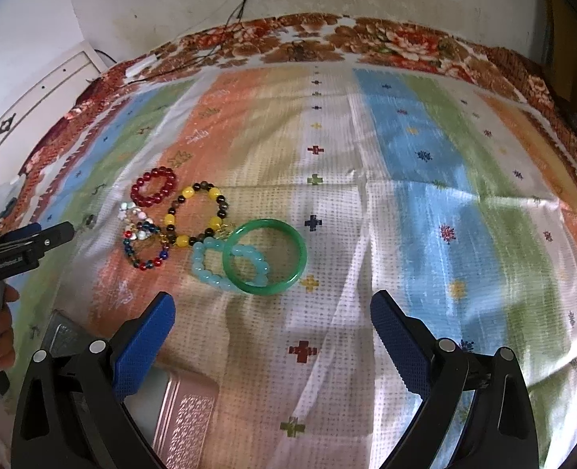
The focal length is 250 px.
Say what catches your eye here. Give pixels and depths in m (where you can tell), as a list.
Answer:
- pink patterned tin (185,422): 0.105 m
- pale blue bracelet (206,276)
- green bangle (264,256)

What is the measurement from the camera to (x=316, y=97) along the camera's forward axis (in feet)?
1.234

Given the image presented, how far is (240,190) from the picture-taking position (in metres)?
0.263

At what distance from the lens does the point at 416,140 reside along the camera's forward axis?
290 millimetres

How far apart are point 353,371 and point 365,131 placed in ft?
0.953

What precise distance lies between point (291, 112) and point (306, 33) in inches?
20.33

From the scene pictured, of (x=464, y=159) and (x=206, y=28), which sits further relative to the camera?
(x=206, y=28)

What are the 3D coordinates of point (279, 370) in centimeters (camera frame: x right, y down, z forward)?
(-0.5, 9.9, 15.8)

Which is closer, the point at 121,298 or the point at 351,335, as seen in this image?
the point at 351,335

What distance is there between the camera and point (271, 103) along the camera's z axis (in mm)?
377

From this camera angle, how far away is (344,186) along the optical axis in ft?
0.815

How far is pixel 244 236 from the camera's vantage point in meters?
0.233

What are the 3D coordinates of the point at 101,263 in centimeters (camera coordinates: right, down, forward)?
(-22.0, 3.6, 22.6)

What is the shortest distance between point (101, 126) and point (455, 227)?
76.5 centimetres

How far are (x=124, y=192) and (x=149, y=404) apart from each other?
11.85 inches

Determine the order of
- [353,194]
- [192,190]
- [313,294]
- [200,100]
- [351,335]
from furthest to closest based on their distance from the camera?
1. [200,100]
2. [192,190]
3. [353,194]
4. [313,294]
5. [351,335]

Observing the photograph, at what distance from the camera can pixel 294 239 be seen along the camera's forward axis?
0.220 metres

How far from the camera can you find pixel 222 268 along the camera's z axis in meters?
0.217
